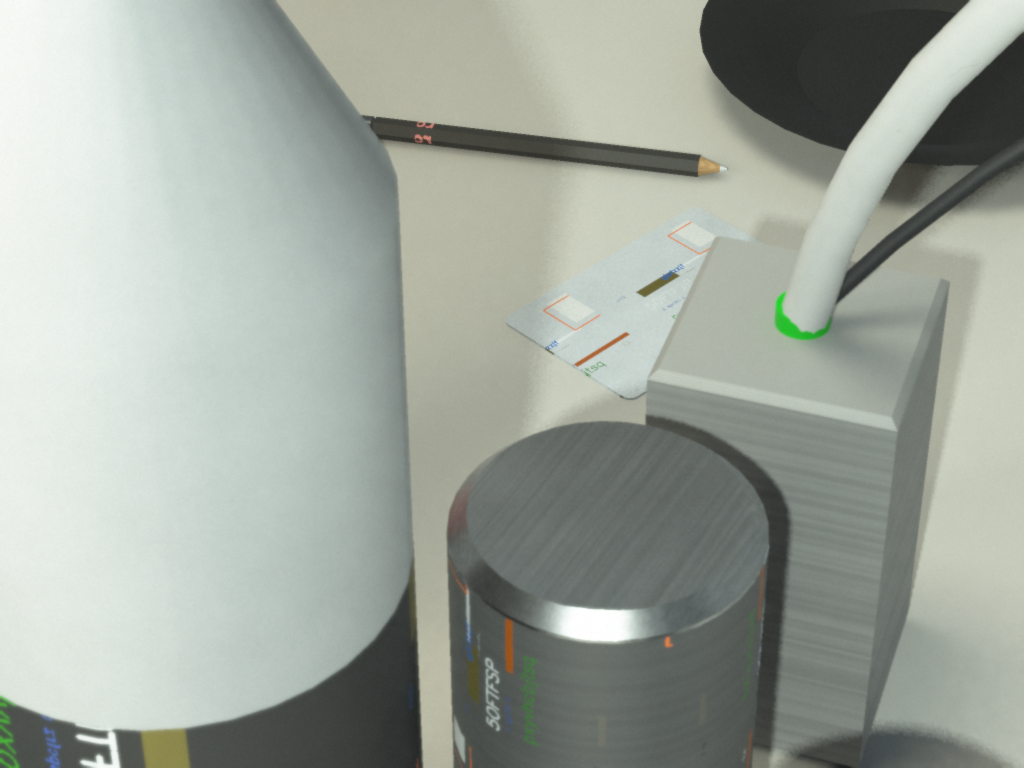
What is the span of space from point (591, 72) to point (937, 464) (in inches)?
8.93

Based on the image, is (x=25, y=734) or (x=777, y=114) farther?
(x=777, y=114)

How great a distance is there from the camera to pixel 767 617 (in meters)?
0.605

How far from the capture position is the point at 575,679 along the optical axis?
505mm

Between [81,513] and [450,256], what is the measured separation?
1.327 ft

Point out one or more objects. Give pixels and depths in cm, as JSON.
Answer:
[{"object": "pencil", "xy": [542, 147], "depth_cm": 83.3}]

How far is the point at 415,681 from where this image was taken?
1.564ft

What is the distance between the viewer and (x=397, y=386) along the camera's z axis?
1.400ft

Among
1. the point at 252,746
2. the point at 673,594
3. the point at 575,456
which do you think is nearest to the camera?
the point at 252,746

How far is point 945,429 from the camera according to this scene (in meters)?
0.729

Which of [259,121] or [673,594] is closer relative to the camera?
[259,121]

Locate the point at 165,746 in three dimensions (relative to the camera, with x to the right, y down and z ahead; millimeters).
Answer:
(-59, 61, 431)

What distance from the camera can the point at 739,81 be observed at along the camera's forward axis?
84.2 cm

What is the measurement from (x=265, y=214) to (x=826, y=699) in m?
0.276

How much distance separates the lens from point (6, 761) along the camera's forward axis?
0.447 meters

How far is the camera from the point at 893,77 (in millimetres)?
867

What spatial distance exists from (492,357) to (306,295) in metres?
0.367

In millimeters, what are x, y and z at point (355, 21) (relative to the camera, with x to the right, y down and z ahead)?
(-56, -129, 906)
